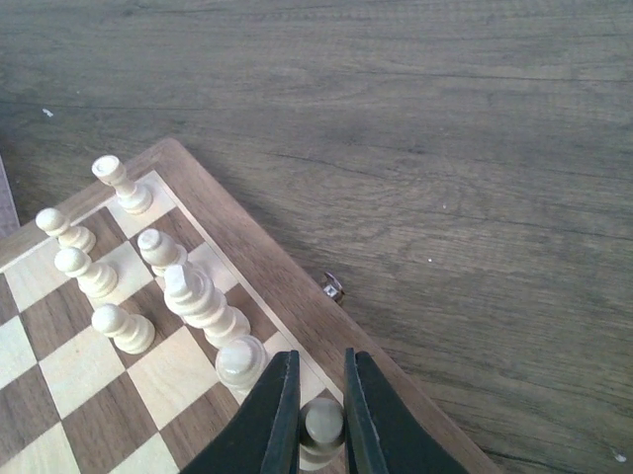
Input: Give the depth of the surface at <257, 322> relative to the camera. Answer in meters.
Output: 0.166 m
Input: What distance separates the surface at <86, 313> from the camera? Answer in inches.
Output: 7.0 in
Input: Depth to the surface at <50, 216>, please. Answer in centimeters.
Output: 17.7 cm
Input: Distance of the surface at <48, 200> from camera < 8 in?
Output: no
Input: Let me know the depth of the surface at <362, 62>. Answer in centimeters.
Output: 29.0 cm
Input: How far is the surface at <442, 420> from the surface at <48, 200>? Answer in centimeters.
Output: 26.9 cm
